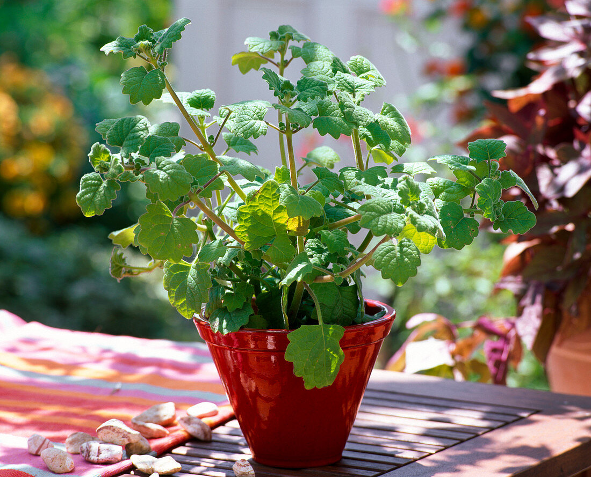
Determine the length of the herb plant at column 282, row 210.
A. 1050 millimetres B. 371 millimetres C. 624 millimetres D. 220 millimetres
B
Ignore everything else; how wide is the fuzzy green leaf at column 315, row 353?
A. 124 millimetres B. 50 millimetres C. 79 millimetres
B
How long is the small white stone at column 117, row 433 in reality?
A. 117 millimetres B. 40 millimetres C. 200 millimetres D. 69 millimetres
B
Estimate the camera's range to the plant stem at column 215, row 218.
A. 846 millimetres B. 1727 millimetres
A
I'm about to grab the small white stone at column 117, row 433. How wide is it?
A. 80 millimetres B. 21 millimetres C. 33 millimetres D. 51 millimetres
B
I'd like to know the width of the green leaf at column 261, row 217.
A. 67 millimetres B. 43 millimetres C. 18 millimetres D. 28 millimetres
B
